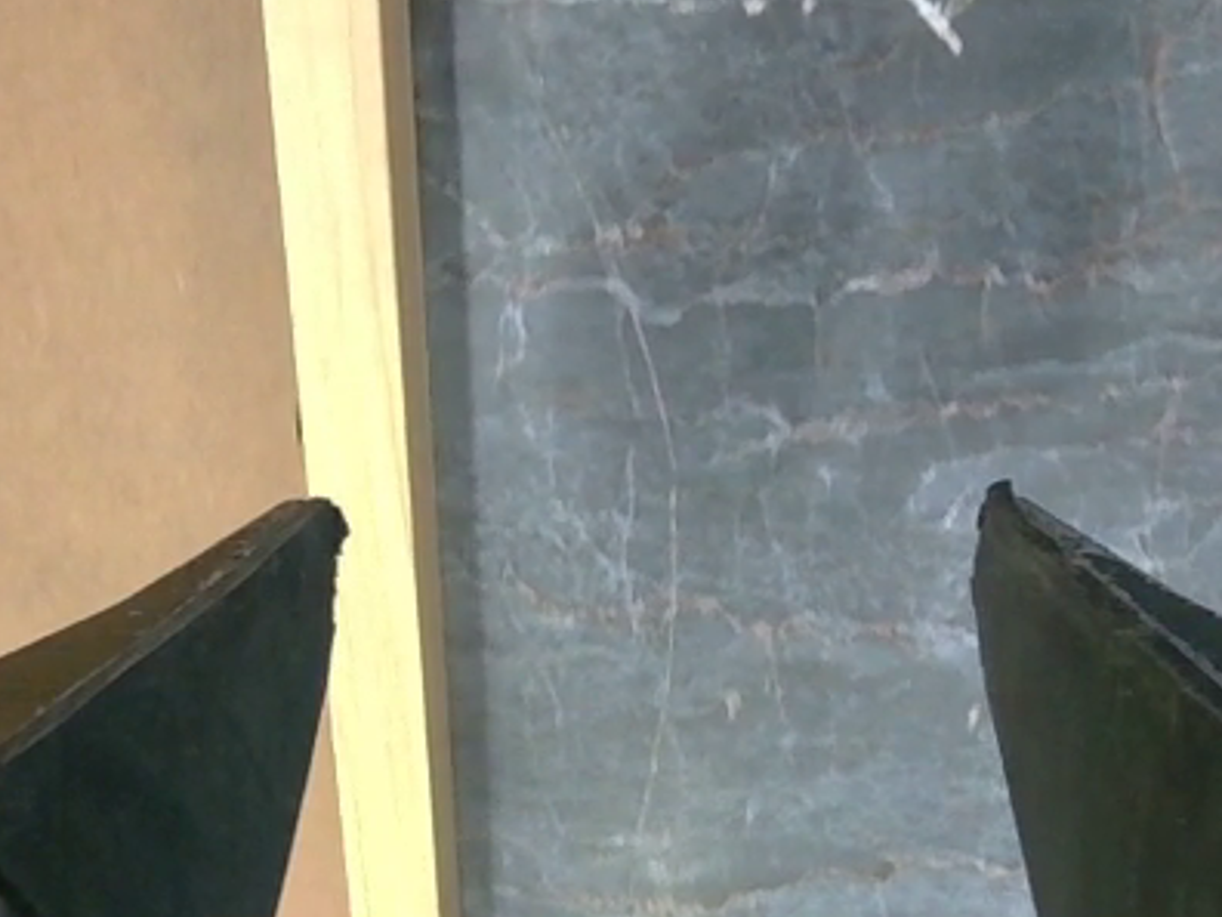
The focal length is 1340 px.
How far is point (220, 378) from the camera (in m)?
0.20
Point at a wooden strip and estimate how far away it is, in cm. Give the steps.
Pixel: (378, 353)
Edges: (297, 373), (423, 365)
Size in the image = √((423 - 297)² + (373 - 365)²) = 126 px
Real size ≈ 1.8 cm
Distance from the camera = focal length · real size / size in the image = 1340 · 1.8 / 126 = 19.1 cm
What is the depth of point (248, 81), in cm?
18.0
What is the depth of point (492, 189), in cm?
19.2
